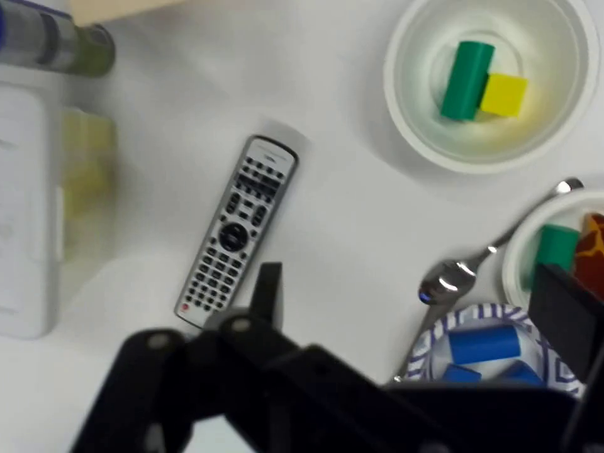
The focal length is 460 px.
The remote less wide than 11 cm? True or false? True
The remote is how far from the camera? It's about 42.5 cm away.
What would a ruler say the remote is, lengthwise? I'd put the remote at 20.6 cm.
Q: distance between the spoon at (448, 282) and the remote at (269, 159)? About 20.8 cm apart.
